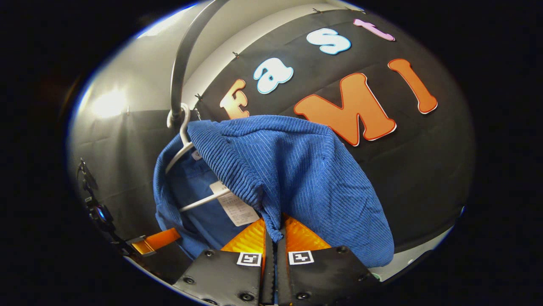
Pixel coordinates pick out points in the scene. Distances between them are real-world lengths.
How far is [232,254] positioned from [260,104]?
0.753 metres

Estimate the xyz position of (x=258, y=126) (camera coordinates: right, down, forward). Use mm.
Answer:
(-17, -41, 164)

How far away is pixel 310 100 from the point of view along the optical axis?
0.545m

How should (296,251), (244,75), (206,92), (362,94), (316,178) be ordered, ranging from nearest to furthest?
(296,251) → (316,178) → (362,94) → (244,75) → (206,92)

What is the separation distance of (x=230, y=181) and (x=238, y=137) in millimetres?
64

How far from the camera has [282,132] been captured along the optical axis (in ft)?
0.543

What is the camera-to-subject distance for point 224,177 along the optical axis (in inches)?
5.03

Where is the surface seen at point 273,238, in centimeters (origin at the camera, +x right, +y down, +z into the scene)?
(0.1, 7.8, 9.6)

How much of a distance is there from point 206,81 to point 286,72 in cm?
89.1

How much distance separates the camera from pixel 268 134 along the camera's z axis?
0.159 metres

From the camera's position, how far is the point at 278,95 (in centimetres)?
63.6

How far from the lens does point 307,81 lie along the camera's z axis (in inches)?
21.25

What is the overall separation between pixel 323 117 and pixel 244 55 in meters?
0.805

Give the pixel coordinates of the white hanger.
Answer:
(185, 148)

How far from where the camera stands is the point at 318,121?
1.778 ft

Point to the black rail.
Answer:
(180, 63)

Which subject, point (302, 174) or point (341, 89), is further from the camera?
point (341, 89)

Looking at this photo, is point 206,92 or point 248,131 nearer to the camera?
point 248,131

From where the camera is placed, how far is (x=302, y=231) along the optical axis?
0.105m
